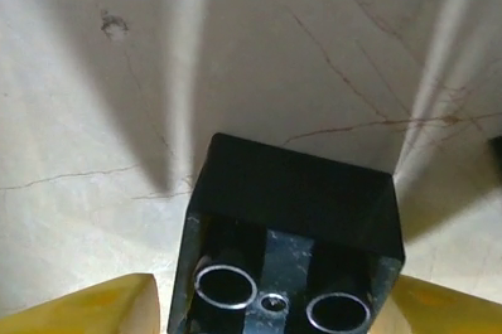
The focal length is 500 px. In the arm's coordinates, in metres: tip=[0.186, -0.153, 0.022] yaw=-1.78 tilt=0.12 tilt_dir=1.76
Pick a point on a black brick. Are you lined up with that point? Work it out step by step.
Black brick: at (285, 226)
Spot straight below the gripper: (262, 300)
Gap right in the picture: about 0.005 m
Gap up in the picture: about 0.027 m
Picture right, in the arm's axes = (cos(yaw), sin(yaw)) = (cos(-1.78), sin(-1.78)) = (-0.208, -0.978)
Picture up, in the arm's axes = (-sin(yaw), cos(yaw)) = (0.978, -0.208)
Move = gap right * picture right + gap up * picture up = 0.005 * (-0.208, -0.978) + 0.027 * (0.978, -0.208) = (0.025, -0.011) m
Goal = tip + move = (0.186, -0.153) + (0.025, -0.011) = (0.211, -0.164) m
Distance to move = sqrt(0.025^2 + (-0.011)^2) = 0.027 m
Lined up (within 0.02 m)? 0.027 >= 0.02, so no
